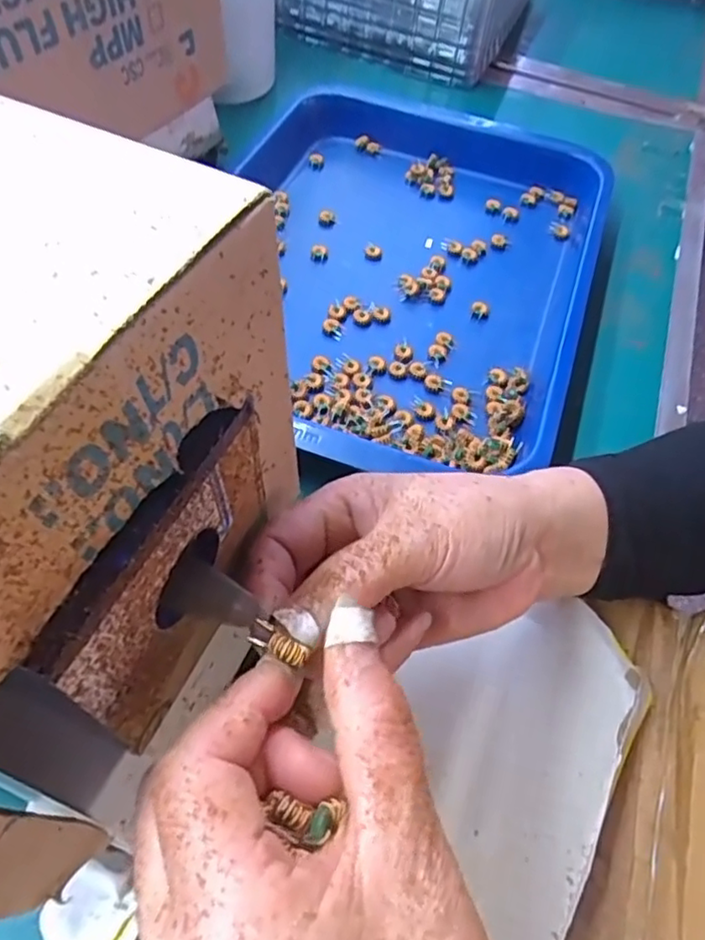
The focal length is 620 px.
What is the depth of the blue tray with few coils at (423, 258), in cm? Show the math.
Opposite edges: (385, 100), (385, 473)
Physical size ≈ 28.5 cm
Size in the image = 473 − 100 = 373 px
Depth = focal length × physical size ÷ size in the image = 620 × 28.5 ÷ 373 = 47.4 cm
